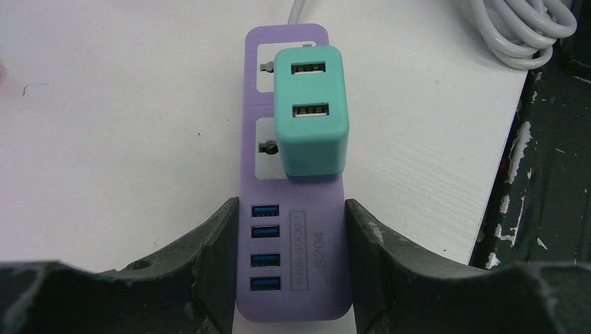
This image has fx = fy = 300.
Length of the straight line joining the teal plug located at (311,94) and the purple socket strip located at (311,298)? [millimeters] No need to be exact. Spell it out.
Eighty millimetres
What does the teal plug located at (311,94) measure across? [millimeters] No need to be exact. Spell it out.
Twenty-four millimetres
What length does the teal plug located at (311,94) have? [millimeters] No need to be exact. Spell it out.
Fifty-six millimetres
